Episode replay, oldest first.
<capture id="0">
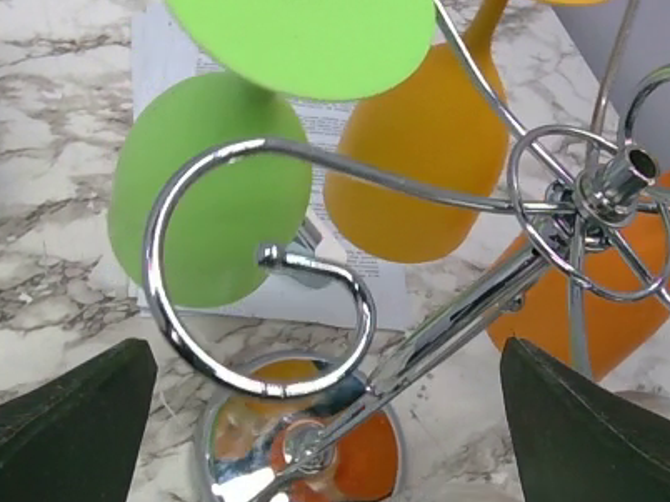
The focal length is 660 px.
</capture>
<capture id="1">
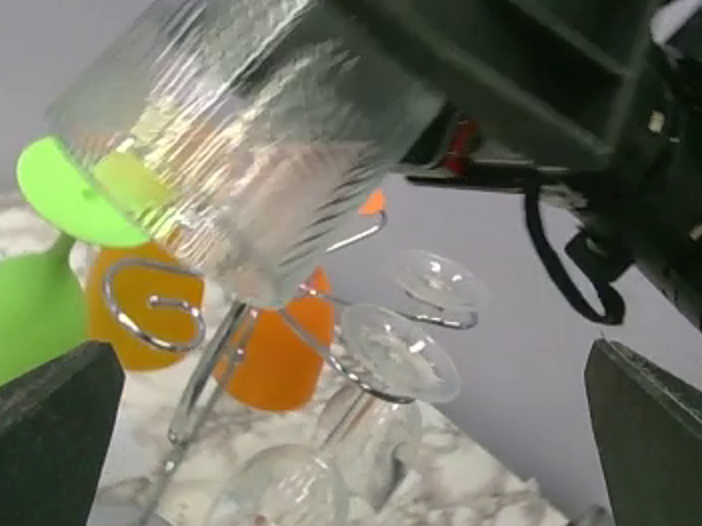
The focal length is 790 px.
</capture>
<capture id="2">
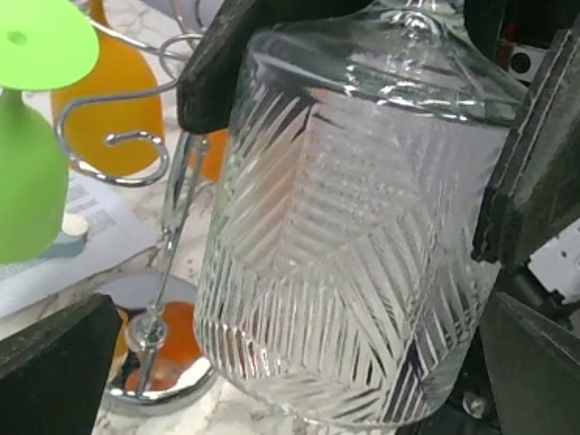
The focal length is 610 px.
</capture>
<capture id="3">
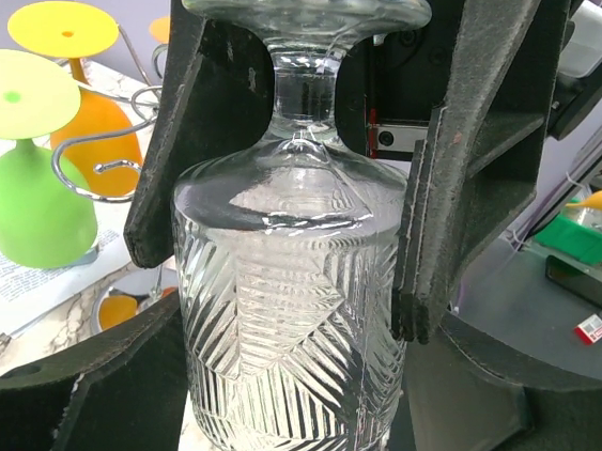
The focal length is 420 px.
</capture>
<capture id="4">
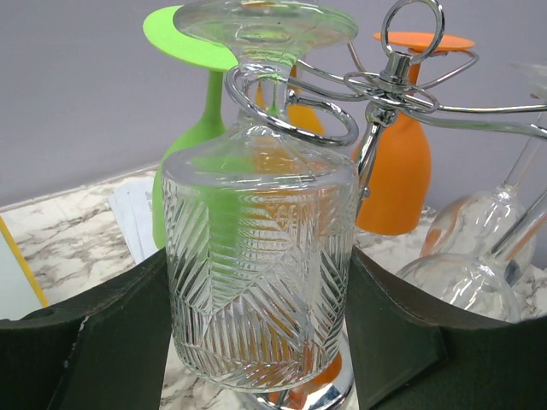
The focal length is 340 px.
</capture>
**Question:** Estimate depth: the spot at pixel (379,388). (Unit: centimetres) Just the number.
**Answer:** 8.4

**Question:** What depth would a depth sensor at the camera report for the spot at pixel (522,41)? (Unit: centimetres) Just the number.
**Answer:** 54.4

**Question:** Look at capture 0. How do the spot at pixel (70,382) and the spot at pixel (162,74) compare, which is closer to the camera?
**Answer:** spot at pixel (70,382)

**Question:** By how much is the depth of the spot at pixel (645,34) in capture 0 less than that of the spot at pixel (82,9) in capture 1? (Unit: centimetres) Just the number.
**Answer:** 11.3

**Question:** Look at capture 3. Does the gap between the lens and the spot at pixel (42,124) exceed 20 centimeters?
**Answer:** Yes

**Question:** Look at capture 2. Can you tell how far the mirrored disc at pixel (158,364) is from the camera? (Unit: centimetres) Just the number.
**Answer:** 55.1

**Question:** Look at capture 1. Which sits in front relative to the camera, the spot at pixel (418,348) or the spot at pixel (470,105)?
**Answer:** spot at pixel (470,105)

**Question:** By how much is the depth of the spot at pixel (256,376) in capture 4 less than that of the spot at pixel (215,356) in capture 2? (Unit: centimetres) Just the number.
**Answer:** 2.5

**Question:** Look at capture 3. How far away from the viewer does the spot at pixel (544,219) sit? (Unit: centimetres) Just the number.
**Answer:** 83.2

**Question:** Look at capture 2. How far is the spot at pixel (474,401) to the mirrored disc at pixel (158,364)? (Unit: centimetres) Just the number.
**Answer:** 32.9

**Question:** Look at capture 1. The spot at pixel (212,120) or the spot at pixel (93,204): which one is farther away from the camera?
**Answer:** spot at pixel (93,204)

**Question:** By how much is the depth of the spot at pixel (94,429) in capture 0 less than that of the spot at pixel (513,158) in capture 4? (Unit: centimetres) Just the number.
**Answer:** 49.4

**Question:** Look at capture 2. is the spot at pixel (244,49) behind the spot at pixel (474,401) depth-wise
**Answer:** No

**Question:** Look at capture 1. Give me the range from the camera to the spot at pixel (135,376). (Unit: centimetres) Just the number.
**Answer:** 78.9

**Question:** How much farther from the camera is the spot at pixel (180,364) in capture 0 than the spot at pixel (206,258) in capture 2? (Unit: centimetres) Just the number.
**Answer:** 32.0

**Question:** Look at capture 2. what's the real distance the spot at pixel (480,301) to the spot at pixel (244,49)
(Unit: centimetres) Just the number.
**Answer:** 7.4

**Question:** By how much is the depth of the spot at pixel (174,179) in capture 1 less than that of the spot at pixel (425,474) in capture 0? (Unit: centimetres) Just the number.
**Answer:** 31.3

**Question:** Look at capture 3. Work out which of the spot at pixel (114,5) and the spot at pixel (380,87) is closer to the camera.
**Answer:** spot at pixel (380,87)

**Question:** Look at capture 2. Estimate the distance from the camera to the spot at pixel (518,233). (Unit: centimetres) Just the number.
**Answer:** 9.5

